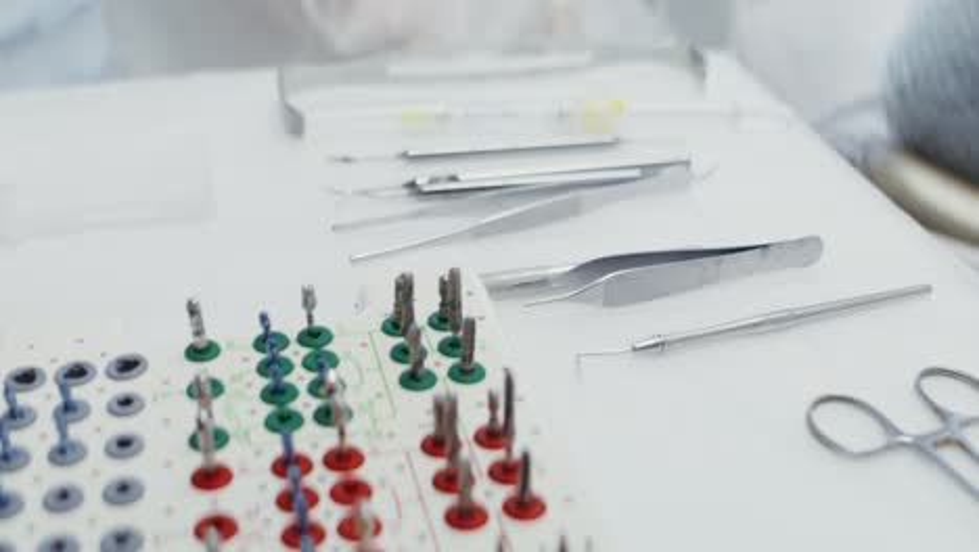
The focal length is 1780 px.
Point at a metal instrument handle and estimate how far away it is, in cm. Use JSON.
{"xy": [860, 408], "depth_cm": 65.5}
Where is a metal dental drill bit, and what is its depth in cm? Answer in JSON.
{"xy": [509, 412], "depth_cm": 59.3}
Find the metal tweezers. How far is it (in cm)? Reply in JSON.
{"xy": [653, 270], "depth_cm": 70.0}
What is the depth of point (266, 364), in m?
0.629
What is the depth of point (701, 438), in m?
0.641
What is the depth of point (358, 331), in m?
0.651
